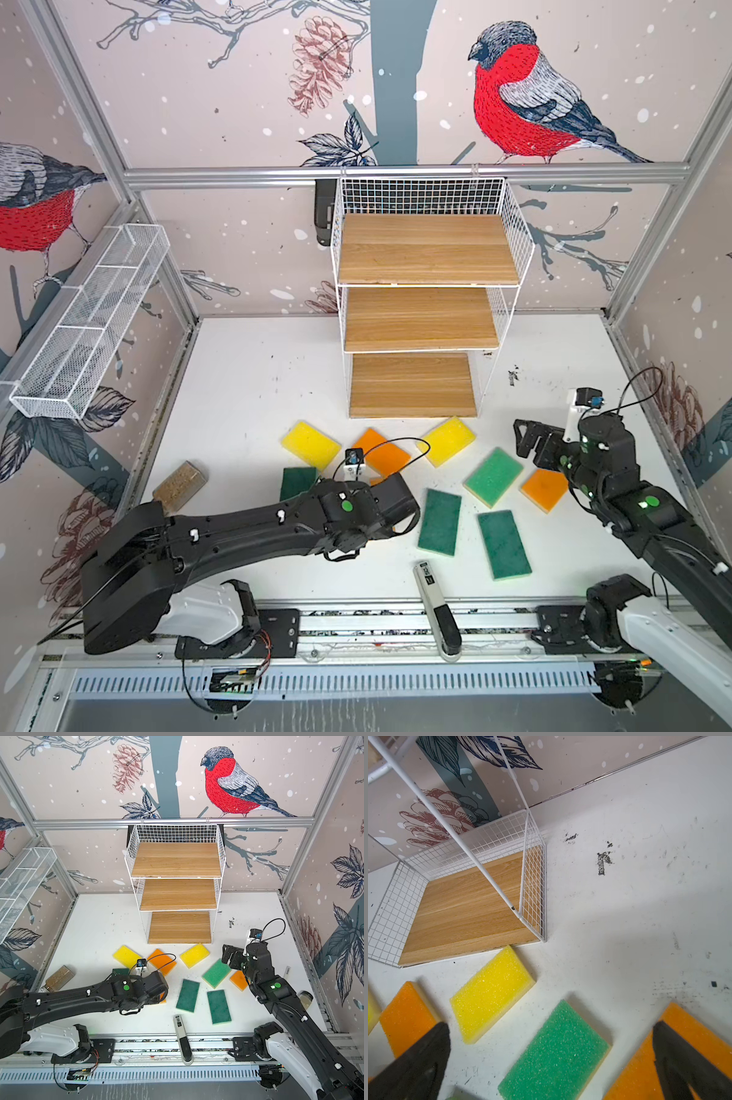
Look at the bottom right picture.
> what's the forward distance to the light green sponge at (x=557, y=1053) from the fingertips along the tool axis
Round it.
Around 7cm
